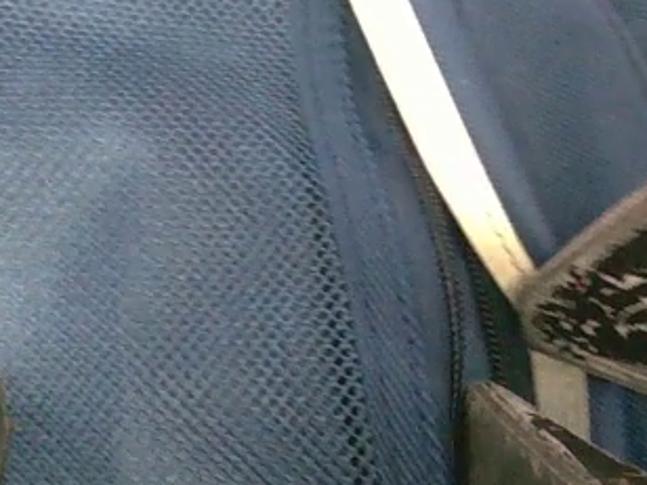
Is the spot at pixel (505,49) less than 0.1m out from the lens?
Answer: no
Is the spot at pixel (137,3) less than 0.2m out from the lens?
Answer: yes
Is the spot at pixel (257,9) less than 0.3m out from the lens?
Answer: yes
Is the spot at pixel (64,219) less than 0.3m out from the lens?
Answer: yes
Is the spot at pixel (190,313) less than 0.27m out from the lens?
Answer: yes
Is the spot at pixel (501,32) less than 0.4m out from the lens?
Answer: yes
